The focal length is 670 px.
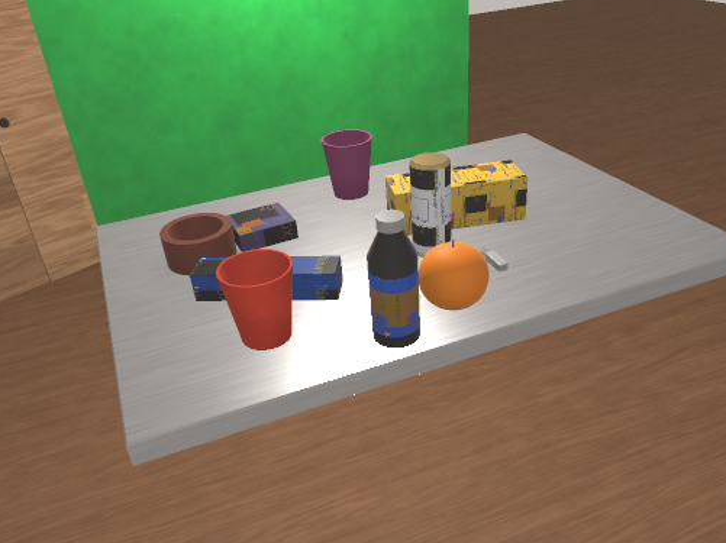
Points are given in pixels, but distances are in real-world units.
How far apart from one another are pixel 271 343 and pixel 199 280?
154 millimetres

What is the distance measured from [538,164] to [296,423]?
2.645 ft

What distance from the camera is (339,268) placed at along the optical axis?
84.8 cm

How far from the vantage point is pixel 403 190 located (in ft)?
3.110

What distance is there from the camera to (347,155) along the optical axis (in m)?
1.048

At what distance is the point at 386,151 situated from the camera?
1491mm

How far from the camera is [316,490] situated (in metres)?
1.369

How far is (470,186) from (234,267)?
14.61 inches

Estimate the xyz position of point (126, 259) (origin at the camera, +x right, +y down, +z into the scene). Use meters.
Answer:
(-0.342, -0.017, 0.971)

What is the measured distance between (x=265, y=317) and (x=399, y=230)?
175 millimetres

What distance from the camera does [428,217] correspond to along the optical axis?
0.874 metres

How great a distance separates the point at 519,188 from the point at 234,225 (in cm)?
41.6

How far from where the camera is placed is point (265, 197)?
1.130 metres

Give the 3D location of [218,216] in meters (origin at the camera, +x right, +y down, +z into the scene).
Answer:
(-0.208, -0.079, 0.963)

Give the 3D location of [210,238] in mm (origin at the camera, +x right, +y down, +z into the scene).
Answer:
(-205, -45, 904)

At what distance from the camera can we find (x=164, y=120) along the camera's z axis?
4.214ft

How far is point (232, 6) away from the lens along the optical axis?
1.241 metres

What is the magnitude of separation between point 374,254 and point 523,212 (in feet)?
1.218
